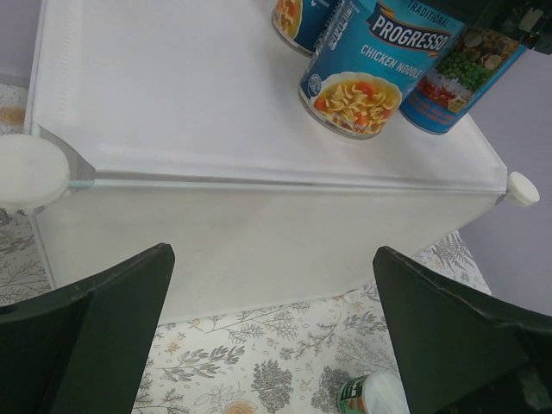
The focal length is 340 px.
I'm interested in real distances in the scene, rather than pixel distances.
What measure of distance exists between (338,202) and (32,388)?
20.7 centimetres

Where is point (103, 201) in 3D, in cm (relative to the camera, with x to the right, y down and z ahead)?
(-9.0, -0.5, 17.2)

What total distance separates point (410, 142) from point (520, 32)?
142 millimetres

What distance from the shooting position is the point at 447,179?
290mm

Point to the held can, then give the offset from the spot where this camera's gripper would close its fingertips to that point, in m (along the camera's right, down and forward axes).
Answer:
(366, 59), offset (0.065, -0.122, 0.079)

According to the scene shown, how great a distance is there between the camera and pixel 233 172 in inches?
7.71

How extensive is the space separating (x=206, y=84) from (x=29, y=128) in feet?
0.37

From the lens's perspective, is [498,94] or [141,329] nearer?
[141,329]

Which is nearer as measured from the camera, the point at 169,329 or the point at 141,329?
the point at 141,329

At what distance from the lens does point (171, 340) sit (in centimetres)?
41.9

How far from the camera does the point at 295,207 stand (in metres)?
0.24

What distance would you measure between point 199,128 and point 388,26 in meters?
0.14

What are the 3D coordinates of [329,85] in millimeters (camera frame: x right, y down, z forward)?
(39, -95, 253)

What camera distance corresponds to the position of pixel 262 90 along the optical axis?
0.26 metres

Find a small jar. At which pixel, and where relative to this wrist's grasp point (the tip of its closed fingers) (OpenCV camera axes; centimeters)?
(371,395), offset (12.0, 21.0, 26.4)

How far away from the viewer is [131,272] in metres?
0.11

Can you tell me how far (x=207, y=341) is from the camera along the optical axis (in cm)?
43.6

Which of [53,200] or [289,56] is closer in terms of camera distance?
[53,200]

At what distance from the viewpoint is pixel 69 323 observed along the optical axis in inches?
3.13
